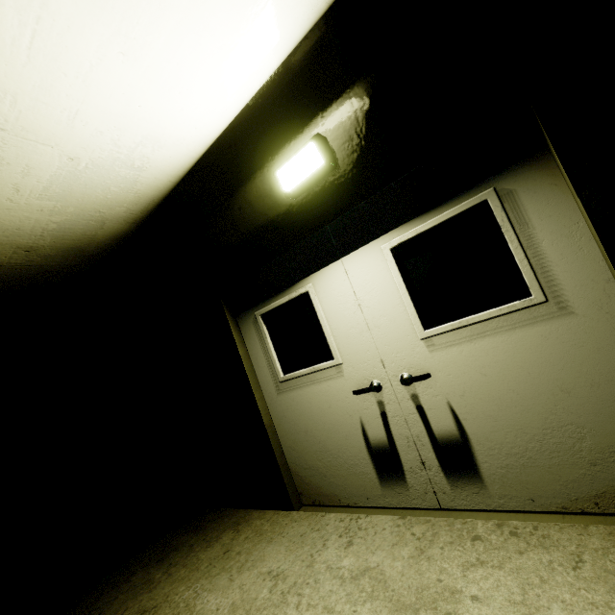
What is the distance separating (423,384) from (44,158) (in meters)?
3.26

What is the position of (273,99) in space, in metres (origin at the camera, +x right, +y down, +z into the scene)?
(-0.27, -1.67, 2.46)

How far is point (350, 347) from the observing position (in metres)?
2.71

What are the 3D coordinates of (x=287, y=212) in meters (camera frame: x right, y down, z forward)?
(-0.18, -0.85, 2.77)

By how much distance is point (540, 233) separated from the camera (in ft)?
6.10

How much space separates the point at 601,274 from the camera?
1729 millimetres

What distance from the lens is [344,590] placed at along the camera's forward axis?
1999mm

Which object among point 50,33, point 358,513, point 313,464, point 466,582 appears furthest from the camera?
point 313,464

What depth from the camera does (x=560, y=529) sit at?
1.84 metres

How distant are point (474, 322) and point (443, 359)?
0.36m

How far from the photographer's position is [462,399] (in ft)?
7.32

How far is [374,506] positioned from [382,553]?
0.59 m

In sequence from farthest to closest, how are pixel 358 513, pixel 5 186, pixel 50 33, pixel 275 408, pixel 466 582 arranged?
pixel 275 408, pixel 358 513, pixel 5 186, pixel 466 582, pixel 50 33

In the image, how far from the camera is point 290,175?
97.7 inches

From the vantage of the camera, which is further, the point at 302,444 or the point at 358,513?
the point at 302,444

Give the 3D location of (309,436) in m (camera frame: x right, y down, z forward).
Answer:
(0.02, 1.30, 3.10)

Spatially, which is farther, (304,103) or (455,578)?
(304,103)

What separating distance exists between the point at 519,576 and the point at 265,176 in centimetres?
331

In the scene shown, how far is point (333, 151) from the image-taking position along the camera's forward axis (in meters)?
2.44

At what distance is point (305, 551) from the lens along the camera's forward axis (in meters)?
2.52

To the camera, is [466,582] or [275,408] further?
[275,408]

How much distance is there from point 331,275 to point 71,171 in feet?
7.31

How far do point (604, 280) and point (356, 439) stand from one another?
211 cm
